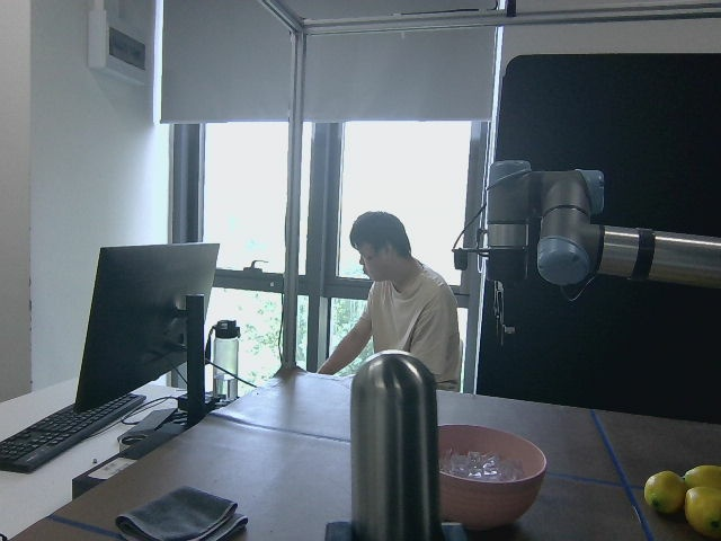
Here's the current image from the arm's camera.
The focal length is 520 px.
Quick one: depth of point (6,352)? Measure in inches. Looks like 86 in.
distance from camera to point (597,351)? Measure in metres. Roughly 2.08 m from the viewpoint.
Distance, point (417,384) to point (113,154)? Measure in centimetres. Best guess: 279 cm.
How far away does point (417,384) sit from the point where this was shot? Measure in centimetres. Depth: 15 cm.
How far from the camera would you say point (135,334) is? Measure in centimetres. 112 cm or so.
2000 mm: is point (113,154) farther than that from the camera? yes
